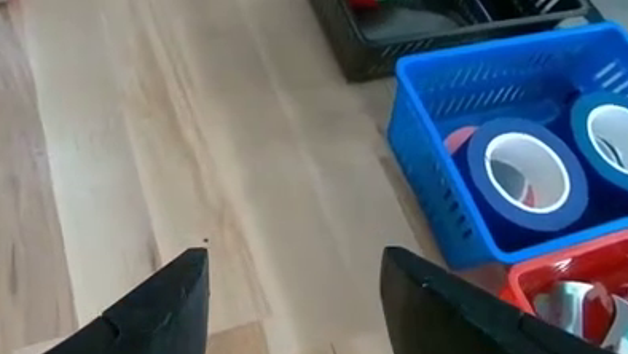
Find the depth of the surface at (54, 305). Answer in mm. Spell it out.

Two hundred twenty-five millimetres

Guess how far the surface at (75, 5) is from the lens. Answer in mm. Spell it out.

Three hundred seven millimetres

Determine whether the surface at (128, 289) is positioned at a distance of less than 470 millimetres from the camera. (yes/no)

Yes

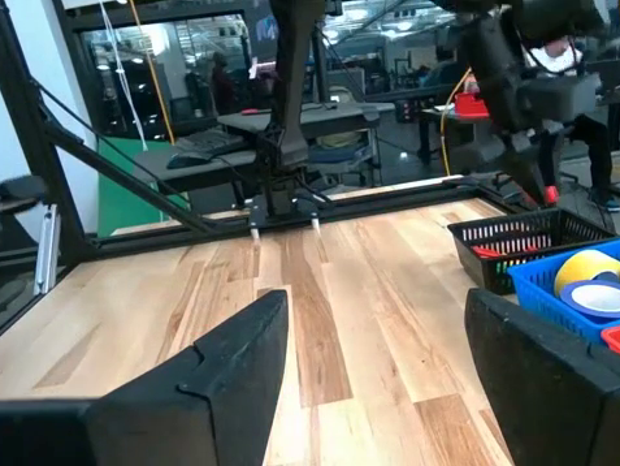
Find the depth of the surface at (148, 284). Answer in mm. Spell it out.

Six hundred twenty-five millimetres

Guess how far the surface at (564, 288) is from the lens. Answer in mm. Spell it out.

Three hundred forty-five millimetres

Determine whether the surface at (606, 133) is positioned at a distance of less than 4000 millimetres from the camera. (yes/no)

Yes

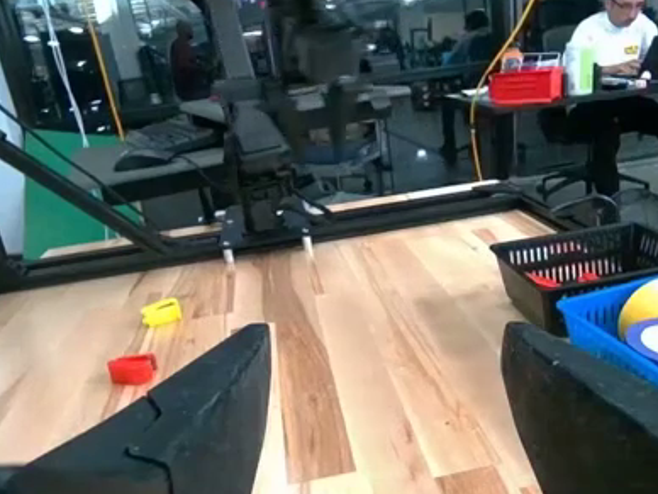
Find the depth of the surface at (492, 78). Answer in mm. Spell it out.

Two thousand four hundred forty-nine millimetres

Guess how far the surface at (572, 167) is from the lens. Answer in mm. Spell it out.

Three thousand one hundred eight millimetres

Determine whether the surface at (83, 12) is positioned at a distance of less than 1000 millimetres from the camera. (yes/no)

No

